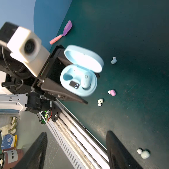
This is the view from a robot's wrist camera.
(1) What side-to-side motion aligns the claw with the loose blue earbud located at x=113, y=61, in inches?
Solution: 6.3 inches right.
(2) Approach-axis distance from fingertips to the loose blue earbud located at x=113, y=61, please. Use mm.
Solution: 310 millimeters.
